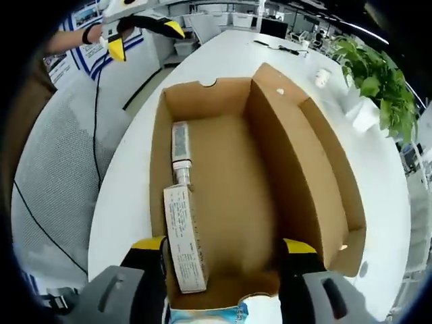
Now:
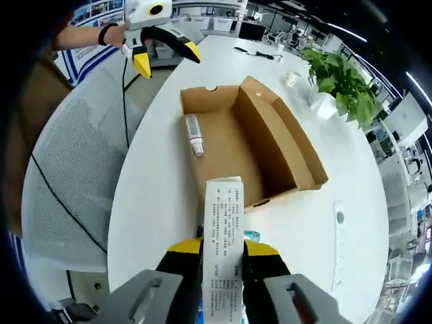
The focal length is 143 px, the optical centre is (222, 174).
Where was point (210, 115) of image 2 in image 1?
[210, 123]
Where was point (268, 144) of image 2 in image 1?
[291, 180]
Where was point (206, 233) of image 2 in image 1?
moved
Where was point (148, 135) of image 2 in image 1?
[129, 149]
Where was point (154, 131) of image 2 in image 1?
[136, 144]
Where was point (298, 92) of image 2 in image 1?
[330, 94]
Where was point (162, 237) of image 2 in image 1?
hidden
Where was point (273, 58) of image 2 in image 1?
[298, 53]
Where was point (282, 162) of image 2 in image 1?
[310, 219]
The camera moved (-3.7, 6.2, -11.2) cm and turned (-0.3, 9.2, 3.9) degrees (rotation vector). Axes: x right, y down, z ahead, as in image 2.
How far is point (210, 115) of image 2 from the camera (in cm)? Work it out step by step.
Same point in image 1: (210, 123)
Lens distortion: small
Corrected for the turn = (210, 123) rotated by (0.3, -9.2, -3.9) degrees = (183, 122)
Shift in x = 183 - 210 = -27 px
Pixels from centre = 183 - 222 = -39 px
Depth = (focal length × move right - pixels from centre × move ahead) / shift = (143 × (-3.7) - (-39) × (-11.2)) / (-27) = (-529.1 - 436.8) / (-27) = -965.9 / (-27) = 35.8 cm
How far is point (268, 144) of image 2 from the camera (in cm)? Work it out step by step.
Same point in image 1: (291, 180)
Lens distortion: too large to triangulate
Depth by eye ≈ 27.8 cm
